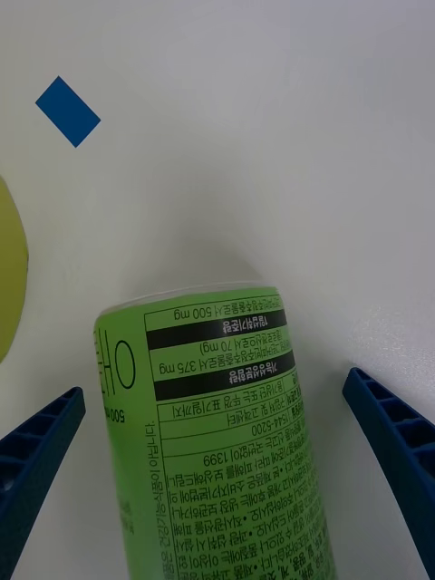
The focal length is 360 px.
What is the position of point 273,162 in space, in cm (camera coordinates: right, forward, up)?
(2.5, 15.4, 5.6)

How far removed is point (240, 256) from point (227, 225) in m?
0.015

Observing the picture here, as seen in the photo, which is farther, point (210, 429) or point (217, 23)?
point (217, 23)

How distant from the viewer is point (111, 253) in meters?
0.168

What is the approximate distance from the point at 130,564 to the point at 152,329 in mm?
67

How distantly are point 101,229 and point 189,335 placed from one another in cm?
10.2

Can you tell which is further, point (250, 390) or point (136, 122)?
point (136, 122)

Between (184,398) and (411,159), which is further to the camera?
(411,159)

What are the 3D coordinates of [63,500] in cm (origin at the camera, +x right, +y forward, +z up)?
(-7.1, 16.3, -9.7)

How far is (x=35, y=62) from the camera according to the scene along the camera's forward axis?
0.617ft

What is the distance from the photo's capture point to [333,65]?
0.498ft

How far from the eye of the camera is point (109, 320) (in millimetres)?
102

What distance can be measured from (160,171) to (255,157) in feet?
0.145

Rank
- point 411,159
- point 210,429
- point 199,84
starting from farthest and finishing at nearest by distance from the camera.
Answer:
point 199,84 → point 411,159 → point 210,429

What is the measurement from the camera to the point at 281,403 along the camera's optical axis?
9.7cm

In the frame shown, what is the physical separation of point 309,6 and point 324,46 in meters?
0.021

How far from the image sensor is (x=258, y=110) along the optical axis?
0.517ft

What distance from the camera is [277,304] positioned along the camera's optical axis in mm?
110

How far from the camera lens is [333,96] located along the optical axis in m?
0.151

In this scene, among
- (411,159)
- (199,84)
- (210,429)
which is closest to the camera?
(210,429)

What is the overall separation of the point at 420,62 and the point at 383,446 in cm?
14.9

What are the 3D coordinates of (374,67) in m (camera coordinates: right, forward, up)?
(0.067, 0.148, 0.094)

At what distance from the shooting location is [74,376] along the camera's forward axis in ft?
0.548
